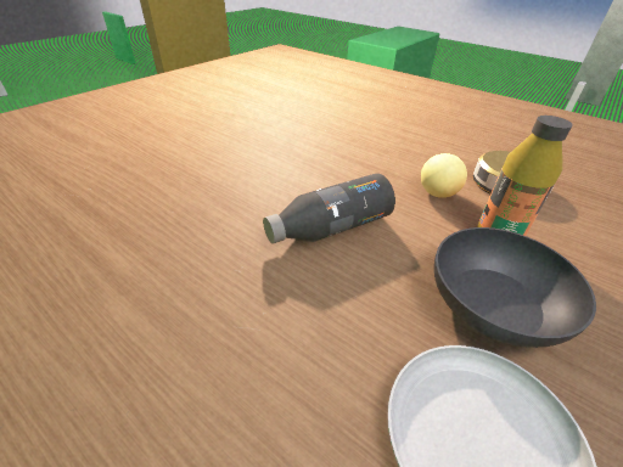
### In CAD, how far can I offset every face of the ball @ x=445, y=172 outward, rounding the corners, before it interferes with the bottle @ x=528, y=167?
4.6 cm.

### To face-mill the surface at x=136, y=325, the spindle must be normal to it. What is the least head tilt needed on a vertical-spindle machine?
0°.

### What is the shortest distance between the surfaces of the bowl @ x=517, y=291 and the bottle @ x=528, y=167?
2.3 cm.

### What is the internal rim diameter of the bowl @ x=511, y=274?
12.8 cm.

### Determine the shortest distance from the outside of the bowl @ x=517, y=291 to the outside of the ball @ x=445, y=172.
9.7 cm.

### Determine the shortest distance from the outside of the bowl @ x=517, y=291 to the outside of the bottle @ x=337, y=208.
8.0 cm.

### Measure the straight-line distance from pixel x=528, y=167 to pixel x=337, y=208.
19.2 cm.

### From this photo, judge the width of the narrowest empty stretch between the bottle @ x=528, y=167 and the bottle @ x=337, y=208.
10.3 cm.

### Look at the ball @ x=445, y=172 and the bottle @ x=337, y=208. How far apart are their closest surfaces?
7.4 cm.

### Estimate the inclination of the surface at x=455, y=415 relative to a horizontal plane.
0°.

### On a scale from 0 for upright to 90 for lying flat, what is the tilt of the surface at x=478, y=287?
90°.

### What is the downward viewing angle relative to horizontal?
40°.

